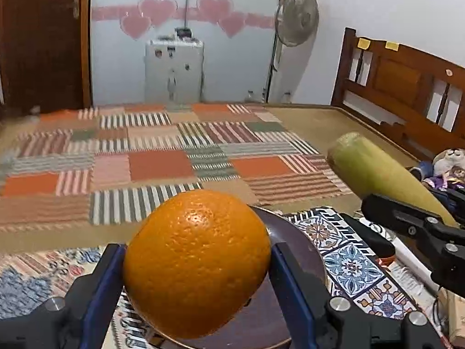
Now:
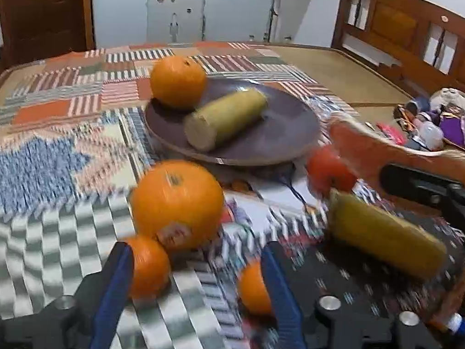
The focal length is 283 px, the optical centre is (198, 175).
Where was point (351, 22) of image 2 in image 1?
[352, 78]
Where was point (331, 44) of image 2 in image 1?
[331, 102]
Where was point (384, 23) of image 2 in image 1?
[387, 78]
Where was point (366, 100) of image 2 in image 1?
hidden
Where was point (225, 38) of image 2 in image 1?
[223, 97]
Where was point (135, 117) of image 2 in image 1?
hidden
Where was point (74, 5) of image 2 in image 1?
[73, 53]
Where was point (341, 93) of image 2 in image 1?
hidden
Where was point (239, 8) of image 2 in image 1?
[238, 63]
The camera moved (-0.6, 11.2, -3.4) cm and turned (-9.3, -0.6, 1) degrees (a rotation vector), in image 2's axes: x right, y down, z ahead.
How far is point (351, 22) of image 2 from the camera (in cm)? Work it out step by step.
Same point in image 1: (352, 78)
Lens distortion: too large to triangulate
Estimated depth: about 135.8 cm
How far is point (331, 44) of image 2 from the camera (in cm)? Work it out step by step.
Same point in image 1: (331, 102)
Lens distortion: too large to triangulate
Estimated depth: about 156.5 cm
